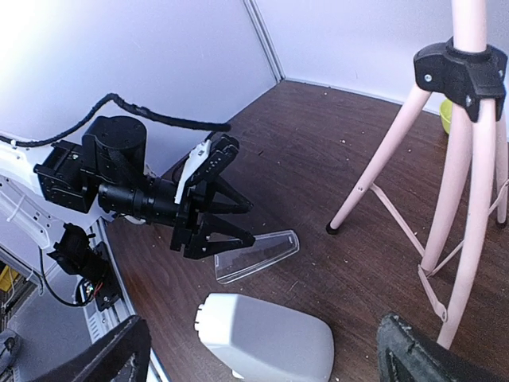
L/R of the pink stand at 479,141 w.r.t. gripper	right
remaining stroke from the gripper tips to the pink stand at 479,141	4 cm
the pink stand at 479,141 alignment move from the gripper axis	right: 11 cm / up: 7 cm
